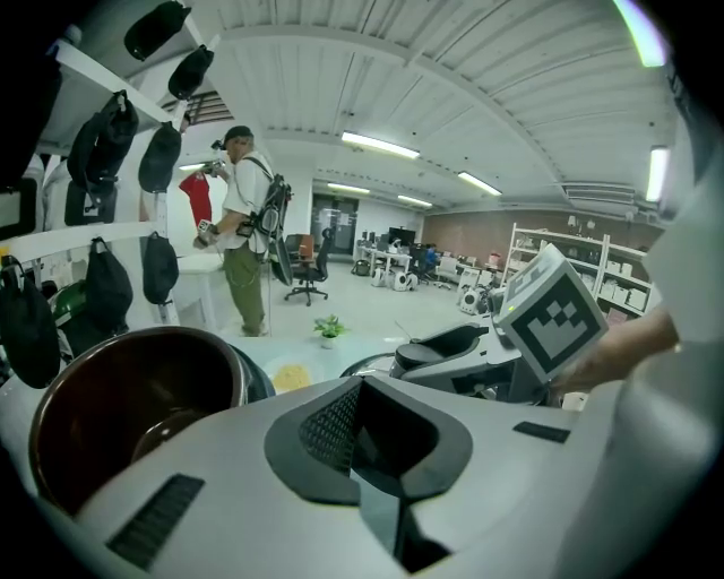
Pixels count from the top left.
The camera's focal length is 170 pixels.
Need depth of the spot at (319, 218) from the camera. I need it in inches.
Roughly 187.6 in.
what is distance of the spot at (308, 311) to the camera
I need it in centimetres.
227.6 cm from the camera.
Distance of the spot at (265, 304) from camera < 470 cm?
Yes.
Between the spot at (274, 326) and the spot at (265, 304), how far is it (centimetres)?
That's roughly 64.1 cm.
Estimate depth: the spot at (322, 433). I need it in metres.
Looks like 0.063 m.
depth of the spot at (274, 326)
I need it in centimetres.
Around 181.7 cm.
